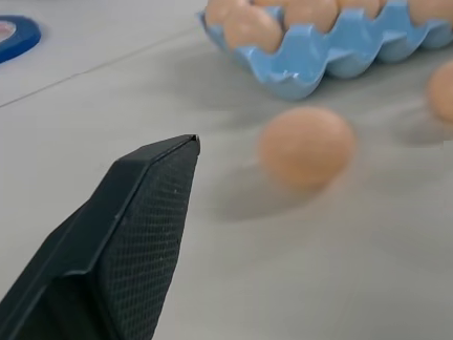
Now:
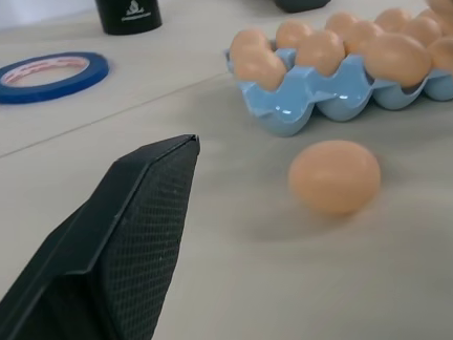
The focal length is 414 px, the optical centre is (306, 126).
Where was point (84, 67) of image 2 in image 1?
[10, 33]
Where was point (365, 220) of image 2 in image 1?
[342, 190]
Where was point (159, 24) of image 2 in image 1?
out of view
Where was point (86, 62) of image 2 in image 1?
[12, 27]
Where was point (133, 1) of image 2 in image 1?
out of view
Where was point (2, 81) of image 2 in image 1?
out of view
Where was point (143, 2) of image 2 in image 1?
out of view
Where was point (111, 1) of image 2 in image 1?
out of view
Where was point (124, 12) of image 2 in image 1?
out of view
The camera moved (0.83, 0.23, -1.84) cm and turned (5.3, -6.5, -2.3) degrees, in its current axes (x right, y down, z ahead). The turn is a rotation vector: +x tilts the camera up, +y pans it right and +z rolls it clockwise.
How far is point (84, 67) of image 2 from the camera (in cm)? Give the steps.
Same point in image 1: (10, 33)
Lens distortion: too large to triangulate
Depth ≈ 44.6 cm
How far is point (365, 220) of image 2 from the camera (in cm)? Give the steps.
Same point in image 1: (342, 190)
Lens distortion: small
Without the rotation = (342, 190) rotated by (-5.3, 6.5, 2.3) degrees = (388, 234)
Parallax in x = 388 - 365 = 23 px
Pixels from centre = 388 - 306 = 82 px
Depth = (focal length × move right - pixels from centre × move ahead) / parallax = (414 × 0.83 - 82 × (-1.84)) / 23 = (343.62 - (-150.88)) / 23 = 494.5 / 23 = 21.5 cm
